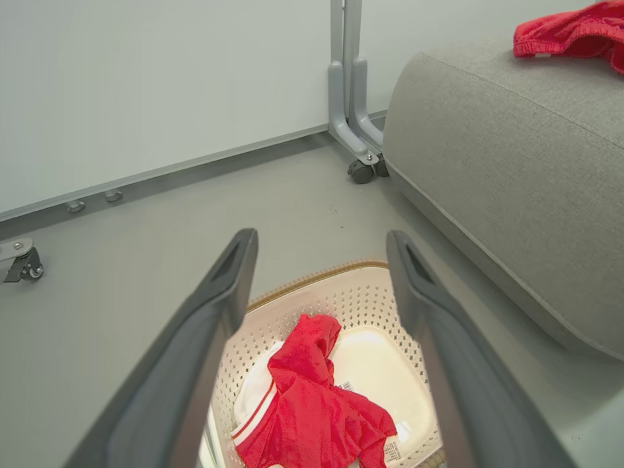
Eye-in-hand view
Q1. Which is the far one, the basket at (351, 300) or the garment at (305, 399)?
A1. basket

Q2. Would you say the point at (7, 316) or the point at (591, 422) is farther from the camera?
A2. point at (7, 316)

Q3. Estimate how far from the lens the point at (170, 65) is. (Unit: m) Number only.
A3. 0.621

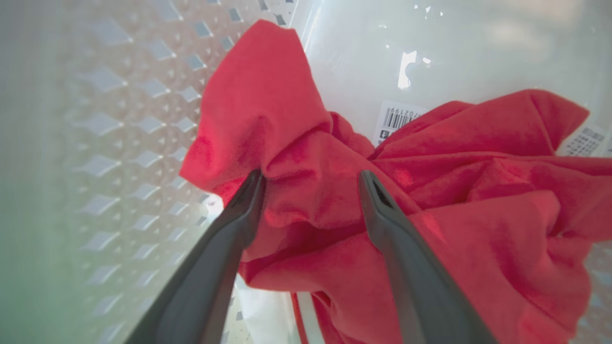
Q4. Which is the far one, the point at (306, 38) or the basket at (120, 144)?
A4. point at (306, 38)

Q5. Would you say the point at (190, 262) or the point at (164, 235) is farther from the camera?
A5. point at (164, 235)

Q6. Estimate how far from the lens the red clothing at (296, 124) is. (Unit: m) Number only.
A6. 0.087

